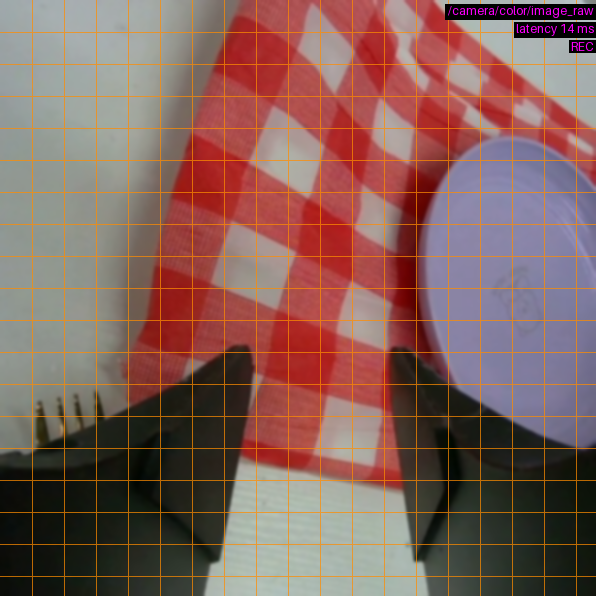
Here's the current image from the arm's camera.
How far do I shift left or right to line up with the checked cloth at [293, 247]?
Left: 1.6 centimetres
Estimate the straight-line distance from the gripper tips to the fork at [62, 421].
10.2 centimetres
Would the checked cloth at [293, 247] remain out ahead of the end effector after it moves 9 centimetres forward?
No
